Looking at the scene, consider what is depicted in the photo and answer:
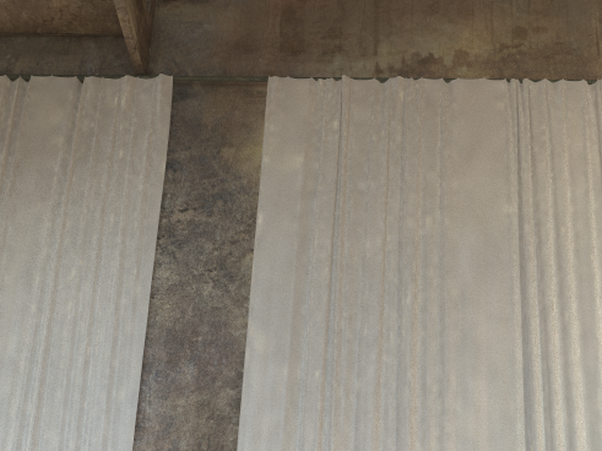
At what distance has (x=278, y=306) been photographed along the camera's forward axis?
1008 cm

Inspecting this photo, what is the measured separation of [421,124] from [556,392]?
3.20 meters

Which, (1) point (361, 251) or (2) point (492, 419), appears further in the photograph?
(1) point (361, 251)

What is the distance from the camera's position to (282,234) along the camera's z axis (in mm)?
10506

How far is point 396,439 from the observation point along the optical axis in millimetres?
9308

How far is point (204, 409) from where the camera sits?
972 cm

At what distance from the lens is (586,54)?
11.7 meters

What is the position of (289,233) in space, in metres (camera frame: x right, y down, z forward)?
(-0.10, 0.09, 10.49)

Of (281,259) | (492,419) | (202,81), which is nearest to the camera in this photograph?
(492,419)

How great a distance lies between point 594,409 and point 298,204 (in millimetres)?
3460

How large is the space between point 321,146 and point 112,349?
2.94m

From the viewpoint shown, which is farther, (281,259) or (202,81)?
(202,81)

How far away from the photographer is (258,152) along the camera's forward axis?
11.3 meters

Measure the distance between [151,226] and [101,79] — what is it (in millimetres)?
1915

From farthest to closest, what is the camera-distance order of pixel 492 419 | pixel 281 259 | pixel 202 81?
pixel 202 81
pixel 281 259
pixel 492 419

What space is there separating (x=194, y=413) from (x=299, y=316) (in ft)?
4.34

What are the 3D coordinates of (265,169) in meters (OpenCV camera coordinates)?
(-0.35, -0.53, 10.93)

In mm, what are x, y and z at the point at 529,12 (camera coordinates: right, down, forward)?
(2483, -2278, 12078)

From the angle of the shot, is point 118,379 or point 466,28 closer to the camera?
point 118,379

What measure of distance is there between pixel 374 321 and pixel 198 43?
13.0 feet

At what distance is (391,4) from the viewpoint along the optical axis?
12.2m

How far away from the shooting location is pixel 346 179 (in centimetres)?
1082

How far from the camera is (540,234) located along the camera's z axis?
10319mm
